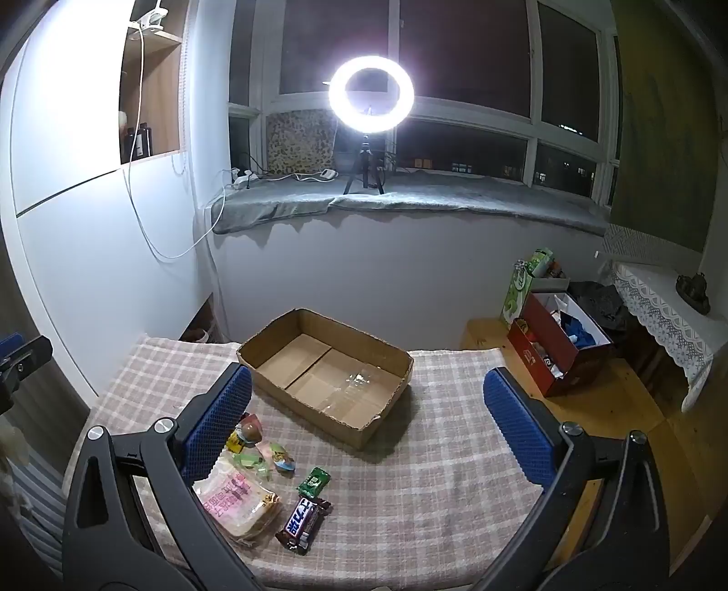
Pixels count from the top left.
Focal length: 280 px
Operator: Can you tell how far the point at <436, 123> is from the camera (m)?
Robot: Depth: 1.305 m.
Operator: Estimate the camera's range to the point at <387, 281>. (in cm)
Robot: Somewhere near 92.3 cm.
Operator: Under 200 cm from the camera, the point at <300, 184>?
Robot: yes
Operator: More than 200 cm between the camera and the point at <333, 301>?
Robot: no
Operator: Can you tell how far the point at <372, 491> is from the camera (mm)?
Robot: 291 mm or so.
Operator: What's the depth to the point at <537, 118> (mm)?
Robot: Approximately 1240 mm.
